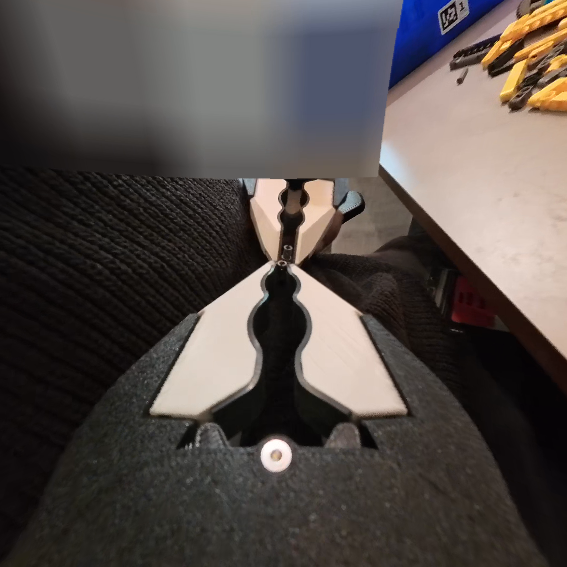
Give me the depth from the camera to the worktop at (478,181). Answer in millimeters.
178 mm
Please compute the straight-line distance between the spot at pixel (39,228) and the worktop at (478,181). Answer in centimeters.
25.2 cm
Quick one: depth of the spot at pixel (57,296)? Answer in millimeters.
115 mm
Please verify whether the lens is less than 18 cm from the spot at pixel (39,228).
yes
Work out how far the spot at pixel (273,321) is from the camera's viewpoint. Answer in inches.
6.7 in
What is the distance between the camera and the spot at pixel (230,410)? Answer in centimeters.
6.5 cm
